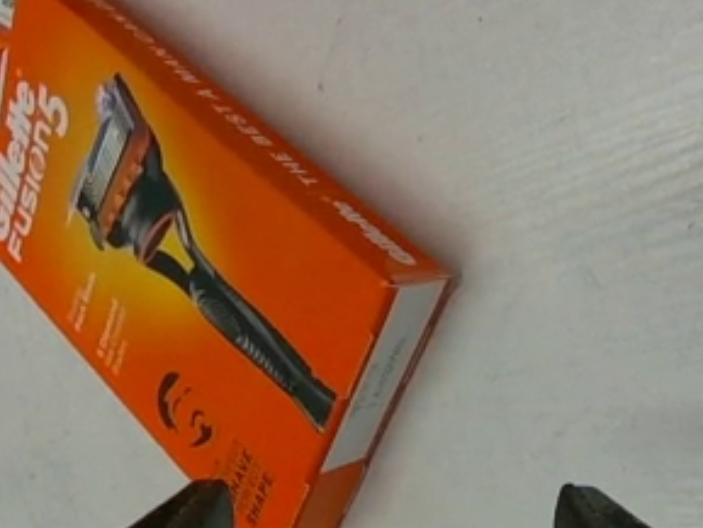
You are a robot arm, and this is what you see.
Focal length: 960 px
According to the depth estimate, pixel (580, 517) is 12.1cm from the camera.
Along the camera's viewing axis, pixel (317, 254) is 23.2cm out.
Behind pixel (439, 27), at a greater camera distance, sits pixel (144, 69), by 4.3cm.
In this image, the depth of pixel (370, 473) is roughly 26.3cm.
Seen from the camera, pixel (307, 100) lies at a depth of 26.3cm.
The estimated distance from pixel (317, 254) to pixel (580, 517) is 12.2cm.
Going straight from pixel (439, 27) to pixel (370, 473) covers 11.9cm.
